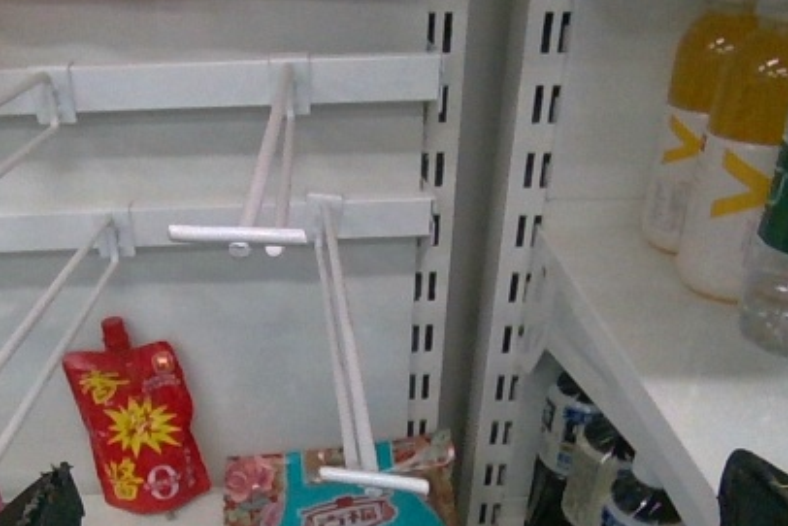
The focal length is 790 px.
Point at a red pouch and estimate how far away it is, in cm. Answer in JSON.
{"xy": [132, 394], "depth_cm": 63.4}
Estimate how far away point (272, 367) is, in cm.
65.0
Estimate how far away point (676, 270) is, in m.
0.529
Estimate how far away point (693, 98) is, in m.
0.489
